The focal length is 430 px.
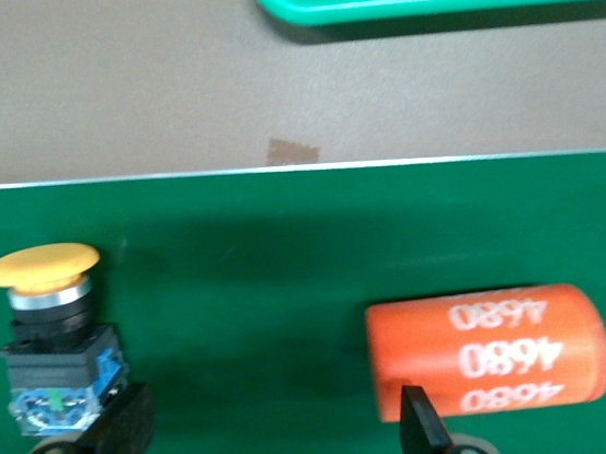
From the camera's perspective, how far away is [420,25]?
0.756ft

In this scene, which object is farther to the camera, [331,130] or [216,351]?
[331,130]

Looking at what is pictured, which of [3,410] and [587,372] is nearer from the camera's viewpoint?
[587,372]

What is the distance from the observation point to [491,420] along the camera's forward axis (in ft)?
0.627

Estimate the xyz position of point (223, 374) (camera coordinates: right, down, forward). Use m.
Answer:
(-0.037, 0.068, 0.192)

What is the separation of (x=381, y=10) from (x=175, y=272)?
0.158 metres

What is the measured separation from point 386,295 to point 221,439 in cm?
10.4

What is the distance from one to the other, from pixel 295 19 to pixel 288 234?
10.9 centimetres

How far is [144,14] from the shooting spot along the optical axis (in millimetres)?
236

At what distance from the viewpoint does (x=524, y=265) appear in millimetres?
180

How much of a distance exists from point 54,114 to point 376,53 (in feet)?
0.611

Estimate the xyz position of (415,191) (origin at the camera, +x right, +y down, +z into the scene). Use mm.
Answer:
(47, -14, 176)

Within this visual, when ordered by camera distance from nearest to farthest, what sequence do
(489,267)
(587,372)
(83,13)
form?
(587,372) < (489,267) < (83,13)

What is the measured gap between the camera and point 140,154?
0.814ft

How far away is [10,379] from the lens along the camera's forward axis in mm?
169

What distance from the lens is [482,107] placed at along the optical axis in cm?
23.6

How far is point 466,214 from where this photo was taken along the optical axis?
0.177 m

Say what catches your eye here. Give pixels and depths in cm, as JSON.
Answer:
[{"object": "orange cylinder", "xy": [488, 350], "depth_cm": 15.3}]
